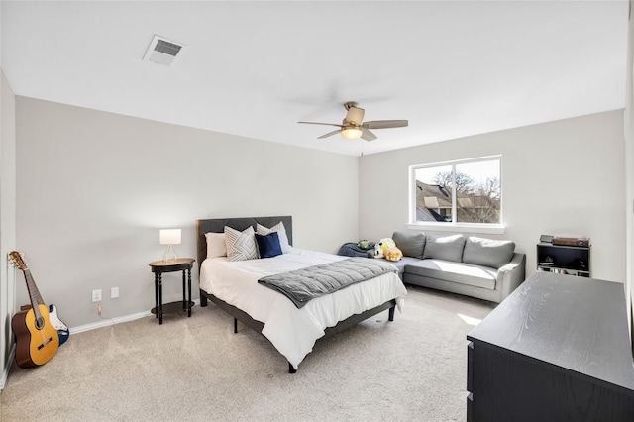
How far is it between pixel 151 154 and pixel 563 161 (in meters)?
5.38

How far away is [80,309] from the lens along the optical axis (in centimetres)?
311

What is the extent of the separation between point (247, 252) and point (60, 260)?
1.93 meters

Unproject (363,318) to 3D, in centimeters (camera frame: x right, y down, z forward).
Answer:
(47, 109, 288)

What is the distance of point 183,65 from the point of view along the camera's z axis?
7.47 feet

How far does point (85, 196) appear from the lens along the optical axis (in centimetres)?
313

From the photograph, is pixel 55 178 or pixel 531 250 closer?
pixel 55 178

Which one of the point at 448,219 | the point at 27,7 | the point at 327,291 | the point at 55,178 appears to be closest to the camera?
the point at 27,7

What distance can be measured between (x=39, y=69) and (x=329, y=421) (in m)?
3.43

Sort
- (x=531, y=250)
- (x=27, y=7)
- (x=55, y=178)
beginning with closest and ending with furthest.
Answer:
(x=27, y=7), (x=55, y=178), (x=531, y=250)

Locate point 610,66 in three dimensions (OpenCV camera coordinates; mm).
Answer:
(2417, -1186, 2334)

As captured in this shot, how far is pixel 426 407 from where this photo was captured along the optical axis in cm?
190

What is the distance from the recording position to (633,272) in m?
1.30

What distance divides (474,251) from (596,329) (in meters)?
3.41

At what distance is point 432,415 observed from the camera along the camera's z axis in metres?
1.83

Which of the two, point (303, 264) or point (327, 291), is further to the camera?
point (303, 264)

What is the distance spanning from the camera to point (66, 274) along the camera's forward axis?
3027 millimetres

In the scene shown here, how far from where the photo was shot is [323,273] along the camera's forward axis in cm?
277

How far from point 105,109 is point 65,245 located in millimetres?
1547

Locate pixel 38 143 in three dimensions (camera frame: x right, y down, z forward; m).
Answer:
(-2.82, -0.69, 2.87)

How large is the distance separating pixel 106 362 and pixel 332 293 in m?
2.06

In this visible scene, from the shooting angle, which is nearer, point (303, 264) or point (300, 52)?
point (300, 52)

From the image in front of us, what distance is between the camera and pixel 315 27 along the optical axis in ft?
5.94
